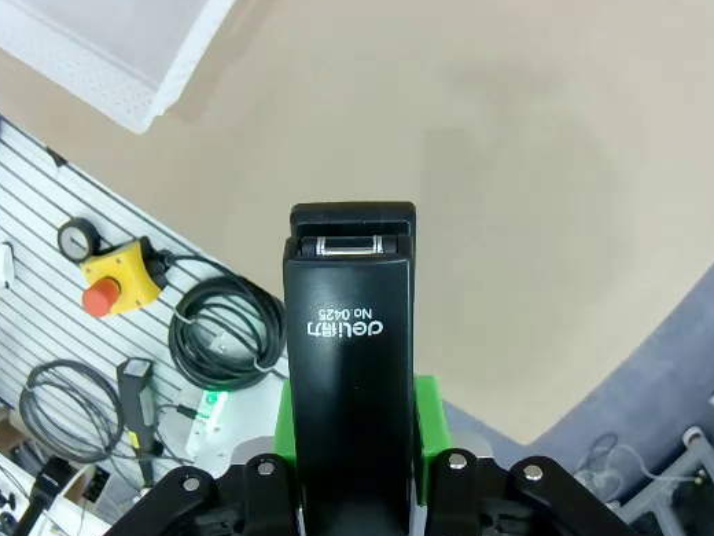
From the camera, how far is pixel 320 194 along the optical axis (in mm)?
412

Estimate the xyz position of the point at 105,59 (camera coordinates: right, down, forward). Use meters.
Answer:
(-0.214, -0.177, 0.361)

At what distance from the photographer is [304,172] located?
40.5 centimetres

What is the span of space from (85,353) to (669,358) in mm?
1782

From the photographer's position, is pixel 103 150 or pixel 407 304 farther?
pixel 103 150

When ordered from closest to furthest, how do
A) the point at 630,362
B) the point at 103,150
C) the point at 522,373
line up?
the point at 103,150, the point at 522,373, the point at 630,362

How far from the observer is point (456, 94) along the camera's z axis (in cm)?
37.1

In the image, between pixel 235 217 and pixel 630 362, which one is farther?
pixel 630 362

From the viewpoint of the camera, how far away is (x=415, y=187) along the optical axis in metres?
0.406

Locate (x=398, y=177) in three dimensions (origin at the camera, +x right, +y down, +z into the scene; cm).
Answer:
(3.4, -7.3, 40.3)

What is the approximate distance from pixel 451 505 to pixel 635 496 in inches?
87.84

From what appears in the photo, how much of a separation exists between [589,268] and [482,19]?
240mm

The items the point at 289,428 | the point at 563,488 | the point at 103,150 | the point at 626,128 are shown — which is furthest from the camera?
the point at 103,150

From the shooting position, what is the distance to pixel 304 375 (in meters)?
0.101

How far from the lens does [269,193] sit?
413 millimetres

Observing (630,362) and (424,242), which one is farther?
(630,362)

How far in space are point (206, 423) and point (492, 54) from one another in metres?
0.562

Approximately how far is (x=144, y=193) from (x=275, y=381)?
0.308 meters

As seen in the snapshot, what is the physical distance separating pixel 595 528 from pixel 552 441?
6.141 ft

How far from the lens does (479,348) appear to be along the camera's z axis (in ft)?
1.543

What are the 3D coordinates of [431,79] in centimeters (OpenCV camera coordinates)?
(5.8, -14.6, 36.7)

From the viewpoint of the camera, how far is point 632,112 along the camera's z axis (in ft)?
1.197

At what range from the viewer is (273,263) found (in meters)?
0.441
